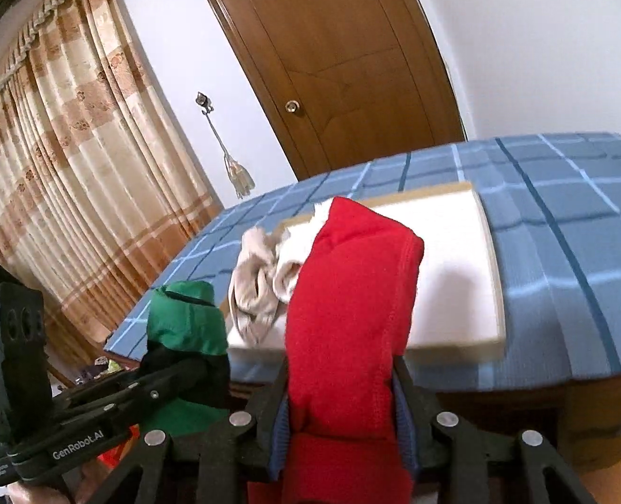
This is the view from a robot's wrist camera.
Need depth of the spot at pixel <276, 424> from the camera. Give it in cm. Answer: 7.5
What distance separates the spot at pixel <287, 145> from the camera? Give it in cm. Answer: 141.4
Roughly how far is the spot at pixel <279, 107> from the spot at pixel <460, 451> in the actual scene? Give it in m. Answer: 1.489
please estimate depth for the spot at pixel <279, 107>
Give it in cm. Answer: 131.2
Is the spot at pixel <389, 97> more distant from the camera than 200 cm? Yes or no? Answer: No
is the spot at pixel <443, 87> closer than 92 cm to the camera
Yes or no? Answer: No
